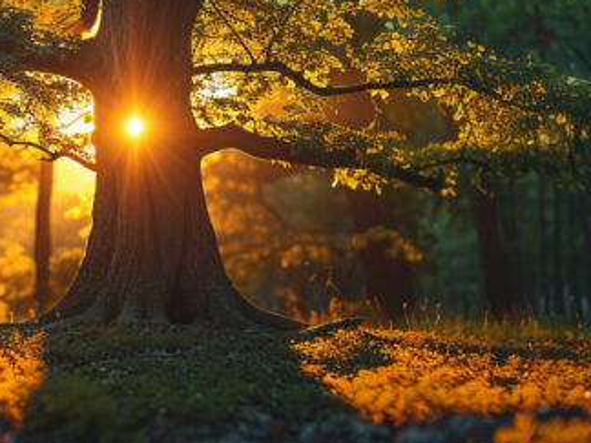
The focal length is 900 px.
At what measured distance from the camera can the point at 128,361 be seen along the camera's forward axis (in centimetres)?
693

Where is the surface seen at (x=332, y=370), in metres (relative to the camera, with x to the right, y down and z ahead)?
(0.26, 1.11, 6.83)

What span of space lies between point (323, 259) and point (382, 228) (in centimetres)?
760

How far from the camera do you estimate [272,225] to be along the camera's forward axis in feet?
88.6

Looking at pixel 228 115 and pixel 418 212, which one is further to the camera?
pixel 418 212

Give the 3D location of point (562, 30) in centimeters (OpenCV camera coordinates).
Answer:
(791, -580, 2892)

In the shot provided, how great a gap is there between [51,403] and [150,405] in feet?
1.88

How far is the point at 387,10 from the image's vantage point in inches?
500

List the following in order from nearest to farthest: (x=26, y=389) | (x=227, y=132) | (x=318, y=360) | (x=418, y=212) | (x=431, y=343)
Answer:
(x=26, y=389), (x=318, y=360), (x=431, y=343), (x=227, y=132), (x=418, y=212)

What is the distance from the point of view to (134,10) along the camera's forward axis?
10.1 m

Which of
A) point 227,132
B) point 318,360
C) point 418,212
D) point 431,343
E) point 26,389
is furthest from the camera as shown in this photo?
point 418,212

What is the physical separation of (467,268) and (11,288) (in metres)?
30.2

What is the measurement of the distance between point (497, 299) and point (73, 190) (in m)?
12.9

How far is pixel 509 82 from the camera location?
36.9ft

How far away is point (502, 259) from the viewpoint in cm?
1945

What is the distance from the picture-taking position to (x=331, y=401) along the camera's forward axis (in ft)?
17.5

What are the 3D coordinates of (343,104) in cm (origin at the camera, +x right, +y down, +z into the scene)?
(87, -220, 1733)

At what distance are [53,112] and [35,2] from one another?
2041 millimetres

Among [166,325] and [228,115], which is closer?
[166,325]

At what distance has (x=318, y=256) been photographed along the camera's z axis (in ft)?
80.2

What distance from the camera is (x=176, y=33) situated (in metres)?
10.4

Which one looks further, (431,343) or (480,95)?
(480,95)

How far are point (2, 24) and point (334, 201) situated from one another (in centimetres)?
2160
